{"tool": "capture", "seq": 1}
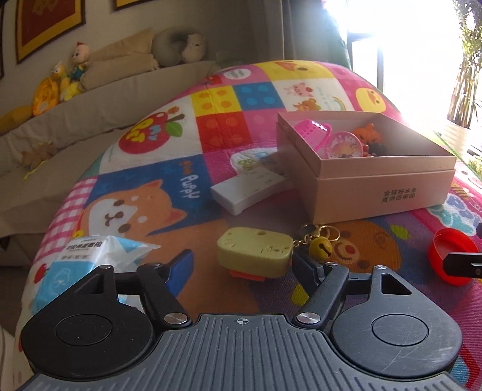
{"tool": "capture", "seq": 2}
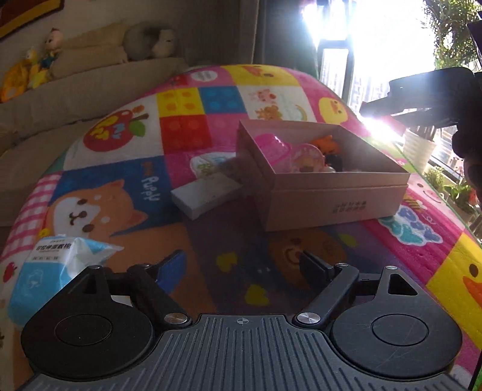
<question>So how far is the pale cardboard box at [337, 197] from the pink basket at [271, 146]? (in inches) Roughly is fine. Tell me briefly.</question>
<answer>About 6 inches, straight-line.</answer>
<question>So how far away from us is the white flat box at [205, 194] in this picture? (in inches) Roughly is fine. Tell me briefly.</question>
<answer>Close to 10 inches.</answer>
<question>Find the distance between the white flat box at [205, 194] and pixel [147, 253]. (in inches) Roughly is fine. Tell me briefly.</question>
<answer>That's roughly 4 inches.</answer>
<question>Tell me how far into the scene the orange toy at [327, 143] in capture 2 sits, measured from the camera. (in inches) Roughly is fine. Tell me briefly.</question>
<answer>The camera is 15 inches from the orange toy at [327, 143] in capture 2.</answer>
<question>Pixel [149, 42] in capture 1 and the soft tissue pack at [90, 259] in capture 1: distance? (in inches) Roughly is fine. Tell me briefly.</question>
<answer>Close to 53 inches.</answer>
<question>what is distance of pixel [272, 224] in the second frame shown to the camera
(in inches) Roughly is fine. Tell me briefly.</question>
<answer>Its depth is about 9 inches.</answer>
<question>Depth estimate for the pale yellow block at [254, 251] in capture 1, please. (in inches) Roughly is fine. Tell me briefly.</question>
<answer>The camera is 6 inches from the pale yellow block at [254, 251] in capture 1.</answer>
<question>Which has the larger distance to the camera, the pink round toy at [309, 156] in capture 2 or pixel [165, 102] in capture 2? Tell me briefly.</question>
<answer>Pixel [165, 102] in capture 2.</answer>
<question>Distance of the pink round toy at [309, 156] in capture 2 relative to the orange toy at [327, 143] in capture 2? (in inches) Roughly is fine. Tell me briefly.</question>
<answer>~4 inches</answer>
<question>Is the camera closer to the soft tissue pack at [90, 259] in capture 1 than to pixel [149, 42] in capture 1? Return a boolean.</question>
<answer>true</answer>
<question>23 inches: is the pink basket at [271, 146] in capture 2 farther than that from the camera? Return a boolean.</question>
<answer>false</answer>
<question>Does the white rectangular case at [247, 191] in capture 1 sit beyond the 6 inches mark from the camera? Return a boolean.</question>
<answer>true</answer>
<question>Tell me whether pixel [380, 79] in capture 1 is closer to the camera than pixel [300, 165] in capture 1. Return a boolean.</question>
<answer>false</answer>
